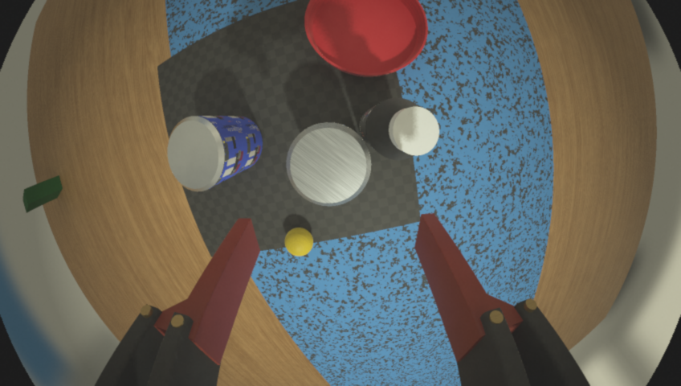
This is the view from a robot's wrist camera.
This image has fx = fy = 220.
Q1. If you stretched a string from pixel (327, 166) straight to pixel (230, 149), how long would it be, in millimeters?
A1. ~99 millimetres

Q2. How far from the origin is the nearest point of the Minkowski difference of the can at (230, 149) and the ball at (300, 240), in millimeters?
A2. ~102 millimetres

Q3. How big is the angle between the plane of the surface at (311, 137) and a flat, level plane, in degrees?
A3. ~1 deg

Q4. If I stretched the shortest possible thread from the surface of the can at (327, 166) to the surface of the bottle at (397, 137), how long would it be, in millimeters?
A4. ~4 millimetres

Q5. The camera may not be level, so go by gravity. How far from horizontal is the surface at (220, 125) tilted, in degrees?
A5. ~90 deg

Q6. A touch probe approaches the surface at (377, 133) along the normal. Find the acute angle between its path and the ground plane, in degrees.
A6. ~22 deg

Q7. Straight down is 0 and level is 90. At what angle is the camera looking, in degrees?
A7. ~17 deg

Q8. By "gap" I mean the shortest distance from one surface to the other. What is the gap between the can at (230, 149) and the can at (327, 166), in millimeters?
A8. ~62 millimetres

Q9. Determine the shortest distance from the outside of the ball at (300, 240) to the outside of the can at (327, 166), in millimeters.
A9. ~80 millimetres

